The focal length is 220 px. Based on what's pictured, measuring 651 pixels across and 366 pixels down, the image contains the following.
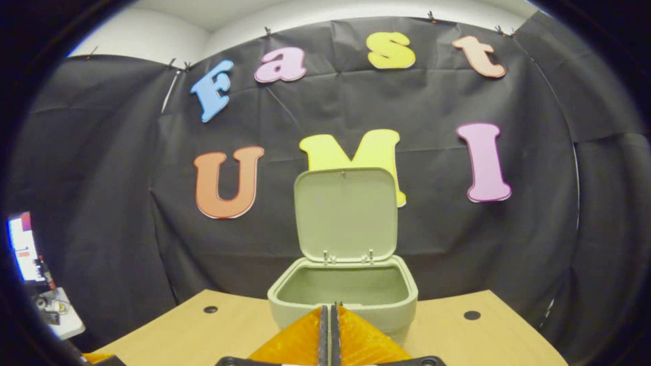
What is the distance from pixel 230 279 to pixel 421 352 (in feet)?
2.49

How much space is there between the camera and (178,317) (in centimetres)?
48.4

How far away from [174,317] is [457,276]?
3.430 feet

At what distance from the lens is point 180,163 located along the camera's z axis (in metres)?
0.83

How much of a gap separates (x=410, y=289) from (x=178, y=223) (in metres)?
0.93

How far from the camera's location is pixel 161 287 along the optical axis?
2.235 ft

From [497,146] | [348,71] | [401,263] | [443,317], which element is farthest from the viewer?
[348,71]

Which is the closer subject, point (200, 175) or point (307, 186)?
point (307, 186)

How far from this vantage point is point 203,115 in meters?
0.86

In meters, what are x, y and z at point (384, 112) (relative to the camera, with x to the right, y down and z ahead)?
(0.208, -0.296, 0.736)

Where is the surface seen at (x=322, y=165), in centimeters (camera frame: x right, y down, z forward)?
(-1.2, -7.2, 77.5)

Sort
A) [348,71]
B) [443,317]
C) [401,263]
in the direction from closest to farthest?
[401,263], [443,317], [348,71]

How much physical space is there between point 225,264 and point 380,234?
674mm

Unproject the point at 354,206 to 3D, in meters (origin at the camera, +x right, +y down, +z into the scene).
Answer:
(0.055, 0.050, 0.403)

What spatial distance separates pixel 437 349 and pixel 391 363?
533mm

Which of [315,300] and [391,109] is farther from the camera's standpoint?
[391,109]

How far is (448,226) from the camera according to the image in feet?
2.05

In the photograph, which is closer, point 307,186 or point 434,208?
point 307,186

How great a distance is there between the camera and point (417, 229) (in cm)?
66.1

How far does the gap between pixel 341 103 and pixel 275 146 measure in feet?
1.04

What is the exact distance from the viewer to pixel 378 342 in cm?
8.1

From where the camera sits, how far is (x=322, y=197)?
408 millimetres

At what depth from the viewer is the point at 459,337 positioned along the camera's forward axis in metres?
0.35
